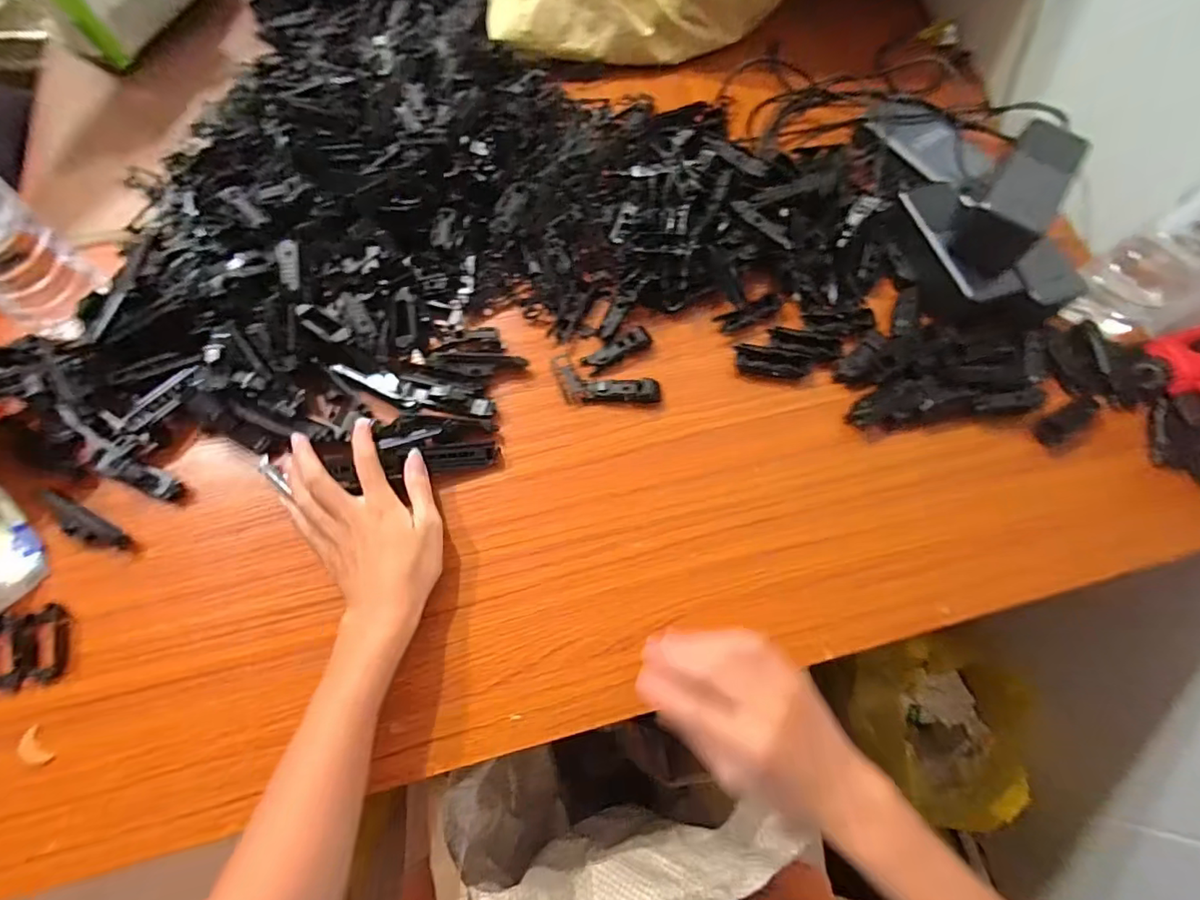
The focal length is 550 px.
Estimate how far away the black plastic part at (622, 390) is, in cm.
46.0
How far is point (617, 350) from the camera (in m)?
0.467
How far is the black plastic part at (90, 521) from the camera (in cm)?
39.9
